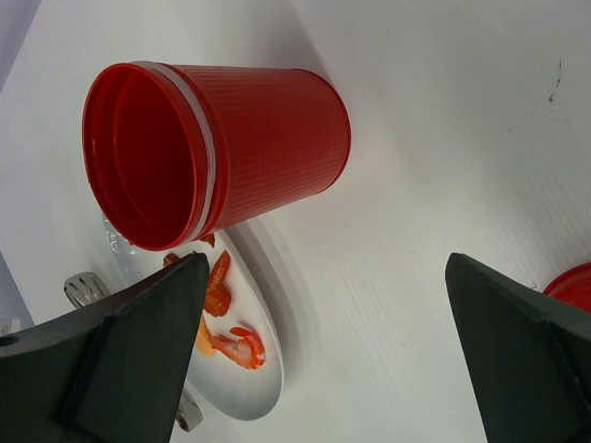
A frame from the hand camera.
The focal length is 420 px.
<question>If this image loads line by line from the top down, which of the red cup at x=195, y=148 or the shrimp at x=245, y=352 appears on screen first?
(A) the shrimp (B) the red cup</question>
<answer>(B) the red cup</answer>
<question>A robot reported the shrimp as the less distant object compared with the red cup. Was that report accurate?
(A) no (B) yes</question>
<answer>(A) no</answer>
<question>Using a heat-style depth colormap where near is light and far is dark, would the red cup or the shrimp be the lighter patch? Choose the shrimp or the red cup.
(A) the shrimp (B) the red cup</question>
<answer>(B) the red cup</answer>
